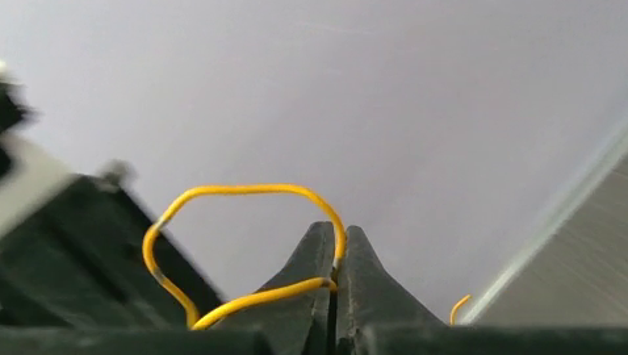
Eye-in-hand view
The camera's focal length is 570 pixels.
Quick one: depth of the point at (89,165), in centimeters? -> 67.6 centimeters
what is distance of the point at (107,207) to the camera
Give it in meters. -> 0.250 meters
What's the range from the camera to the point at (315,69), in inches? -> 26.9 inches
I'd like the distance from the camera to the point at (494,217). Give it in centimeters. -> 78.2 centimeters
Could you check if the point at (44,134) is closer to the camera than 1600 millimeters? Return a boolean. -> true
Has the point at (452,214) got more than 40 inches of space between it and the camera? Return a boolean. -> false
